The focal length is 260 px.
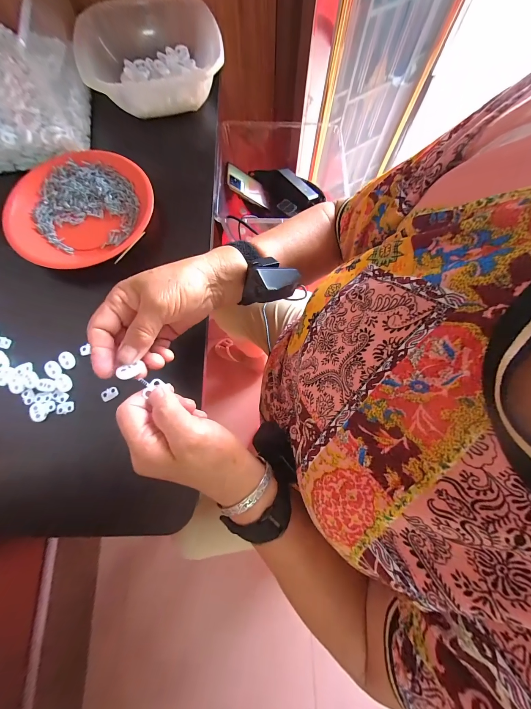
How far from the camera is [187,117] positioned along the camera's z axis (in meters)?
0.453

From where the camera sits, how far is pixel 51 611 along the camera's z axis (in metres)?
1.039

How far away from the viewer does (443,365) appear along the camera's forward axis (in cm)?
15.2

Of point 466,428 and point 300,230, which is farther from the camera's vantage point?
point 300,230

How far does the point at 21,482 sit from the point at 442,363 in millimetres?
858

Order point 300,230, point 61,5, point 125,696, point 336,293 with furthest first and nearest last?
point 125,696 > point 61,5 > point 300,230 > point 336,293

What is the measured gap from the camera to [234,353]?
3.540 ft

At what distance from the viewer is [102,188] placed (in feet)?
1.250

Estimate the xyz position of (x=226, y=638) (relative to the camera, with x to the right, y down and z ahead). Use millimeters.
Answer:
(-169, 1236, 1207)

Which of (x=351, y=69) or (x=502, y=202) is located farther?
(x=351, y=69)

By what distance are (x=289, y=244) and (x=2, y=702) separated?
4.749ft

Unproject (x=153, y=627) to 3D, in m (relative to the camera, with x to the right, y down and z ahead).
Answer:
(-0.467, 1.135, 1.159)

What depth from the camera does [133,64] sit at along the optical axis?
43.3 centimetres

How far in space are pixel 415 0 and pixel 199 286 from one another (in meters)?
0.849

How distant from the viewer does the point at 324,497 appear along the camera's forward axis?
194 mm

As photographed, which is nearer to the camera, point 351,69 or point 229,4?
point 229,4

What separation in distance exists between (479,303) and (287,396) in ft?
0.651

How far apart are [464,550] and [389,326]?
0.424 ft

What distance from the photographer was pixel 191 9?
40.0 centimetres

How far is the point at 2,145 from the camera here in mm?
360

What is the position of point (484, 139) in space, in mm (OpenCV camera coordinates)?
(138, -135, 154)

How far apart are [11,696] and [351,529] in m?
1.354

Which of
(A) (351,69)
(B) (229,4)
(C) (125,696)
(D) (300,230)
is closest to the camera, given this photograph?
(D) (300,230)
